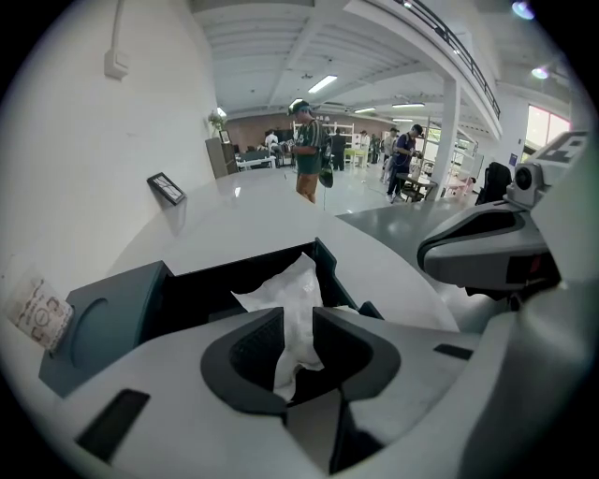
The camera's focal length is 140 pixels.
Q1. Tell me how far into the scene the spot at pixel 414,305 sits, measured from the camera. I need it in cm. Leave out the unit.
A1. 13.6

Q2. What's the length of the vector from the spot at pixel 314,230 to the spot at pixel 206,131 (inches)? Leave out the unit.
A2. 60.5

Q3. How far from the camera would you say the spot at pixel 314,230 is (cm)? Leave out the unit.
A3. 26.6

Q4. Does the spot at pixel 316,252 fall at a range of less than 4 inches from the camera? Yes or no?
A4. no

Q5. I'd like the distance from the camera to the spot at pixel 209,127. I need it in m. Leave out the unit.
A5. 1.050

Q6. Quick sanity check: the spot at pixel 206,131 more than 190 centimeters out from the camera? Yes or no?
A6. no

